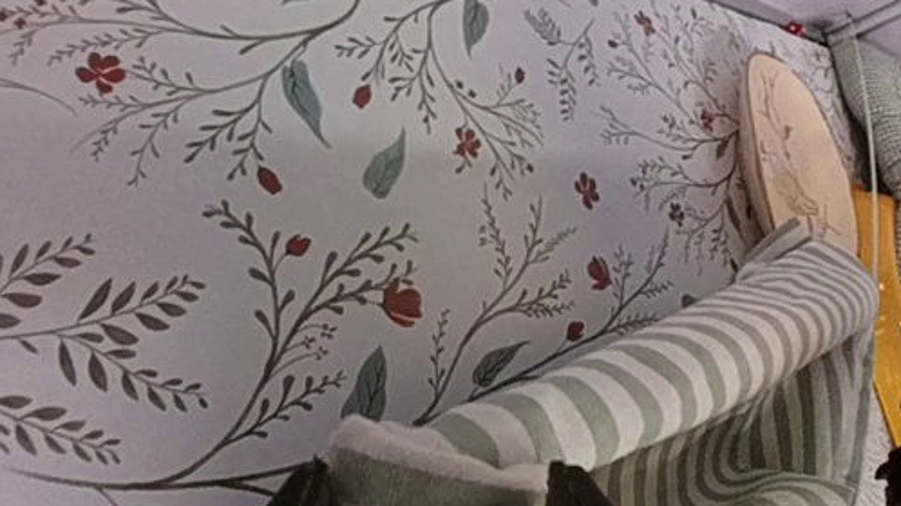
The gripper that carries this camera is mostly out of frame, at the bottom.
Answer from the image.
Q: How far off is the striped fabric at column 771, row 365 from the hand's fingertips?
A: 15.2 centimeters
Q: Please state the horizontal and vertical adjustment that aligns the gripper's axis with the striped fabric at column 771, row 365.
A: right: 11.7 centimeters, down: 5.3 centimeters
